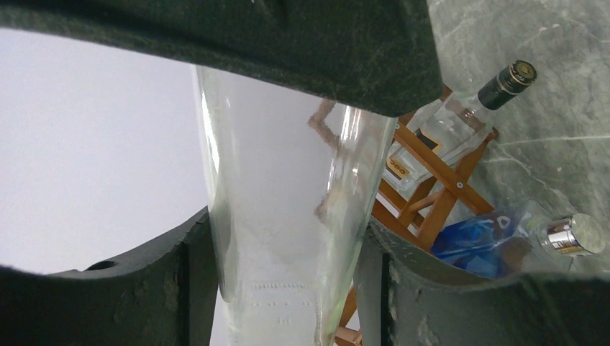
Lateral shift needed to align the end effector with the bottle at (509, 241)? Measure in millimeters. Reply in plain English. 196 millimetres to the right.
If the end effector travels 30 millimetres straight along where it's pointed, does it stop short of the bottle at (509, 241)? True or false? True.
